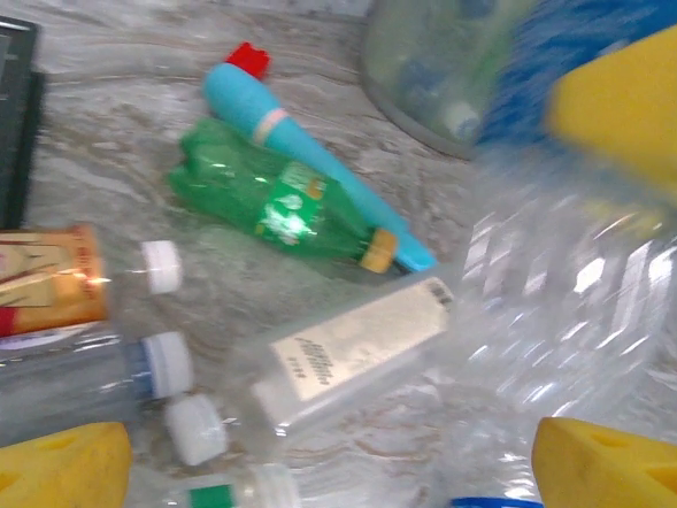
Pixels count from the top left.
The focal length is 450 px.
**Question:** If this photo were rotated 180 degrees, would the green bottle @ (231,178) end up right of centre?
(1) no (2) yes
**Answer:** 2

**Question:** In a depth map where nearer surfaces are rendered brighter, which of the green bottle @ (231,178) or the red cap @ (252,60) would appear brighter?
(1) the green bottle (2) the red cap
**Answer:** 1

